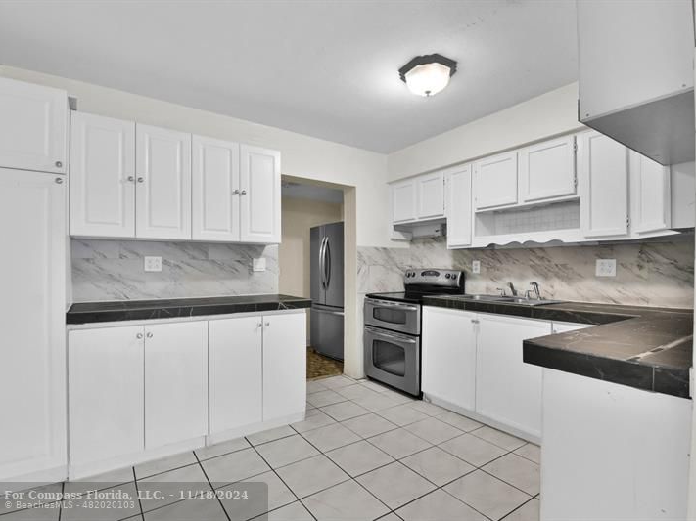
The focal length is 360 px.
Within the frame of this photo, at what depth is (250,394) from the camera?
2.61 meters

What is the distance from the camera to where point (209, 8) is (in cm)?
185

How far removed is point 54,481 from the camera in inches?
78.3

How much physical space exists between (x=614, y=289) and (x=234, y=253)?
9.87 feet

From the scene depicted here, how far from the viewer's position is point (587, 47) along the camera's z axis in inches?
41.0

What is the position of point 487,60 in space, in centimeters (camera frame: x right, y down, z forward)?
(87, -127, 232)

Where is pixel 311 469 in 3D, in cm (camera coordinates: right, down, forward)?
(-22, 125, 217)

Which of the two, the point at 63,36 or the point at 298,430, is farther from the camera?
the point at 298,430

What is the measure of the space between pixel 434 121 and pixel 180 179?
2219 millimetres

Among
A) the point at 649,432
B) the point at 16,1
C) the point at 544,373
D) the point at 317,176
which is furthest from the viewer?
the point at 317,176

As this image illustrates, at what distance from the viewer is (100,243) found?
2628 millimetres

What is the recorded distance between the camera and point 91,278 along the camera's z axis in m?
2.59

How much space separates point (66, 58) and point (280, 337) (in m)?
2.31

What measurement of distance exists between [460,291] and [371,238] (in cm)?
111

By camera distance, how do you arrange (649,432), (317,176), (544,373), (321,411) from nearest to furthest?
(649,432)
(544,373)
(321,411)
(317,176)

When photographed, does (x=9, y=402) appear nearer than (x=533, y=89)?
Yes

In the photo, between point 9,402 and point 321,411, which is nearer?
point 9,402

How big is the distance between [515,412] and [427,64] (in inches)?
95.7

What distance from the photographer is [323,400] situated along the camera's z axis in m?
3.32

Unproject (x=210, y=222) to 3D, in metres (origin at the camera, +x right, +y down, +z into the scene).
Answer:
(-1.04, -0.29, 2.75)

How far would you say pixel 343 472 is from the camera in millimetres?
2136

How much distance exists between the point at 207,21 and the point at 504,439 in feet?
10.6

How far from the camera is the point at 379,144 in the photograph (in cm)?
392
